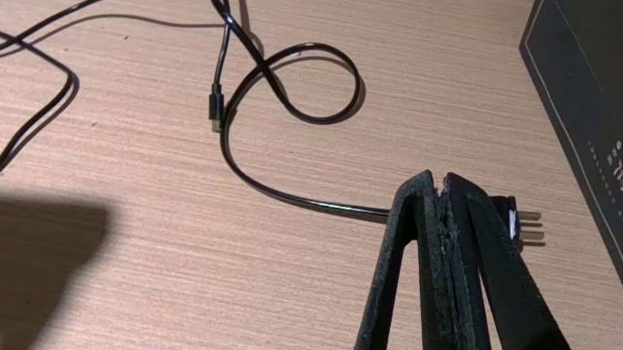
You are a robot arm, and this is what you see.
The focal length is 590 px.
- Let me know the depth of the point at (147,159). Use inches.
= 13.7
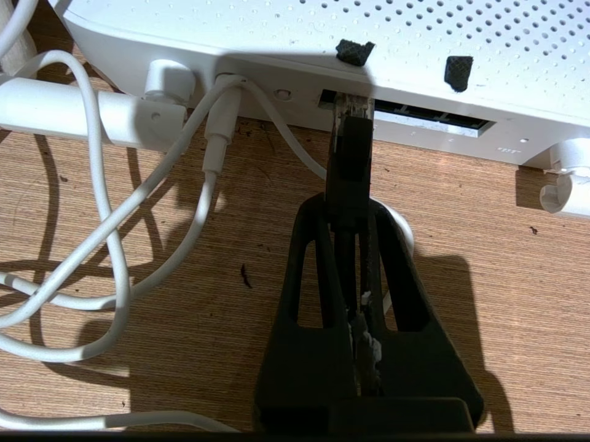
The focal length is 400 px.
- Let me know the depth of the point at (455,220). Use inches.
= 5.7
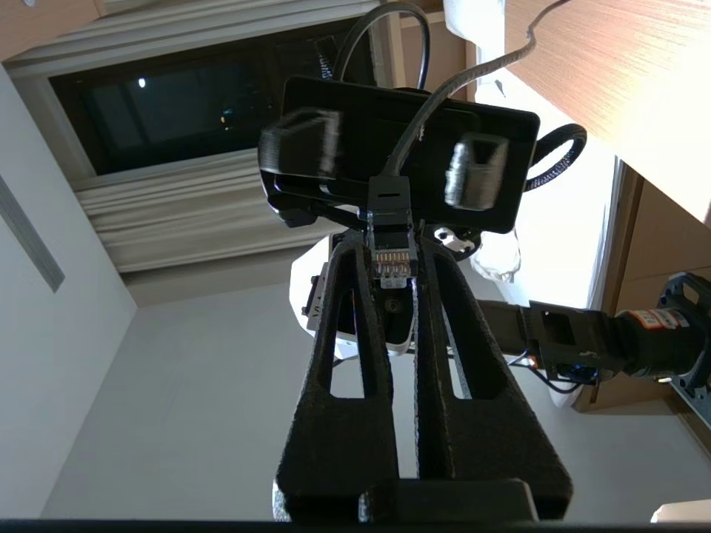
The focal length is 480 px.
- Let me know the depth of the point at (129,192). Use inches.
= 117.0
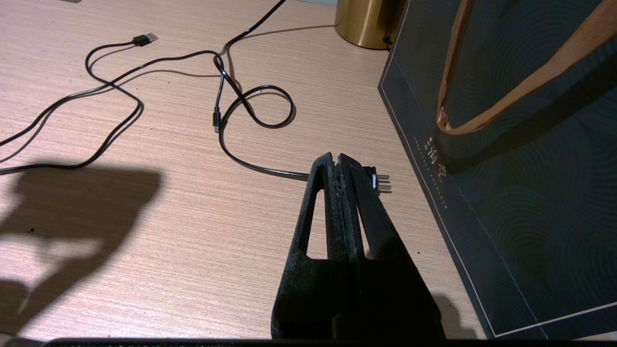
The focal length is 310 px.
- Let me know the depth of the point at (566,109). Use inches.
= 6.5
